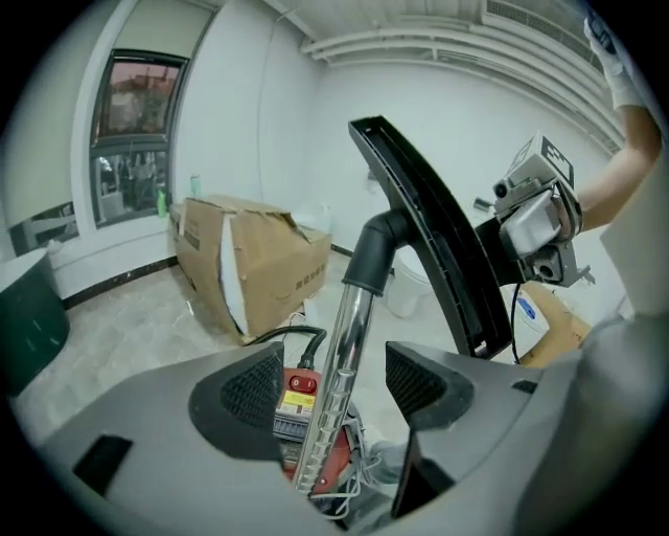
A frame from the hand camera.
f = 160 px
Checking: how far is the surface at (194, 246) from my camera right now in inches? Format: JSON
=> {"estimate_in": 20.8}
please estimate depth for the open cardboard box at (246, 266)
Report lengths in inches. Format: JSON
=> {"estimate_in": 21.0}
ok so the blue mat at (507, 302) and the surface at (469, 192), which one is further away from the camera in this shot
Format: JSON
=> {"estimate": null}
